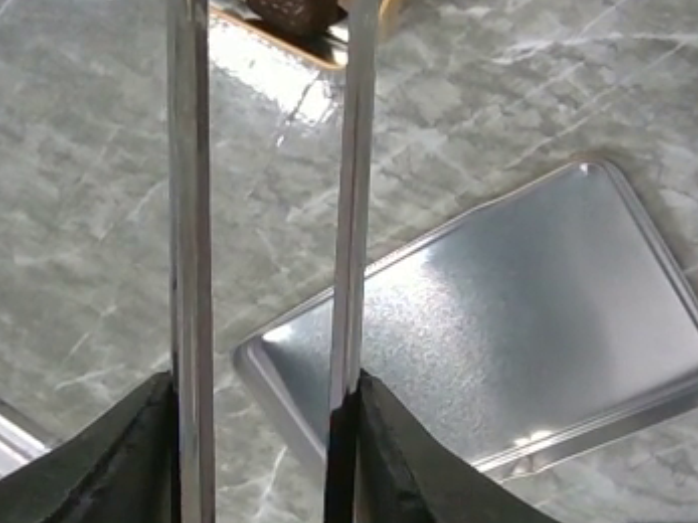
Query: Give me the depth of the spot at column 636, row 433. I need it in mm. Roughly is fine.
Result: 357
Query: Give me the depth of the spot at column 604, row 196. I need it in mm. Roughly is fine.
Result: 319
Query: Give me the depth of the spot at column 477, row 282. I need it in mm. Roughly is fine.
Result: 345
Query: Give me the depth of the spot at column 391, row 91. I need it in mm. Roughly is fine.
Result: 322
